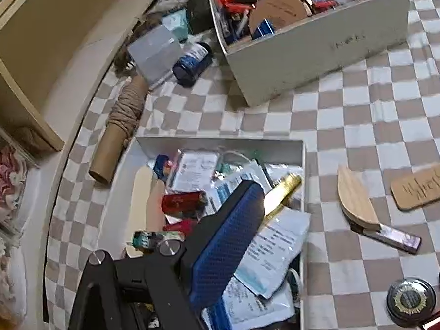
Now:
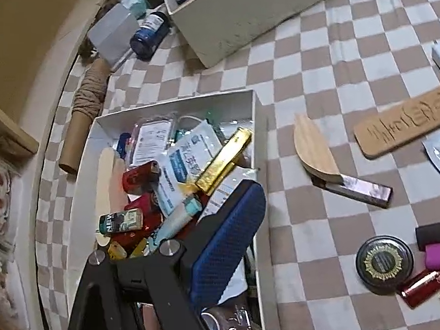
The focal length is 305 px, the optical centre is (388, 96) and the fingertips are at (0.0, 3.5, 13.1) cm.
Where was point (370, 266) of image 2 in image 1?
[399, 302]
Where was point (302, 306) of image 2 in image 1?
out of view
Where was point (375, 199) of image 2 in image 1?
[407, 247]
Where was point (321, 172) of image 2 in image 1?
[362, 220]
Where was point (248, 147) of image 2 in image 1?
[296, 191]
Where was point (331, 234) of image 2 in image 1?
[365, 273]
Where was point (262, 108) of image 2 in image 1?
[307, 156]
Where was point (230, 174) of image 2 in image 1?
[278, 214]
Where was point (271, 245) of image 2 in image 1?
[309, 278]
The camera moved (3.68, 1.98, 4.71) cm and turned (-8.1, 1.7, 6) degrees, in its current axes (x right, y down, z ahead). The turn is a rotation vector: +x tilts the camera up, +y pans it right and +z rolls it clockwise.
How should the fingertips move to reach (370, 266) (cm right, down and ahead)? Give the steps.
Match in image 1: (399, 302)
Lens distortion: too large to triangulate
Depth by eye ≈ 22.4 cm
Right of the camera ≈ -1.5 cm
Down from the camera ≈ 14.2 cm
From the fingertips = (right, down, depth) - fingertips = (-1.5, 14.2, 22.4) - (0.0, 3.5, 13.1) = (-1.5, 10.7, 9.3) cm
Would closing now pinch that exact spot? no
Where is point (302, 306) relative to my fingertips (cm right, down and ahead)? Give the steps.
Match in image 1: out of view, so can't triangulate
Depth by eye ≈ 21.2 cm
Right of the camera ≈ -7.6 cm
Down from the camera ≈ 18.5 cm
From the fingertips = (right, down, depth) - fingertips = (-7.6, 18.5, 21.2) - (0.0, 3.5, 13.1) = (-7.6, 15.0, 8.1) cm
Would closing now pinch that exact spot? no
